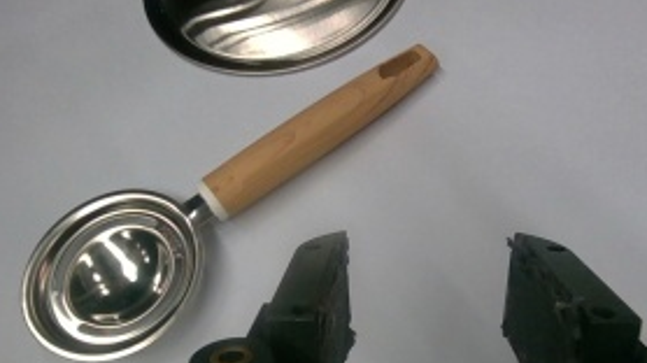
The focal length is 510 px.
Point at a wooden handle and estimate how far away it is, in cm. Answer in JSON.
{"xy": [271, 161], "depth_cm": 20.9}
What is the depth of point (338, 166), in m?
0.226
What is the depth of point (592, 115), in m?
0.227
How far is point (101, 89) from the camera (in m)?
0.253
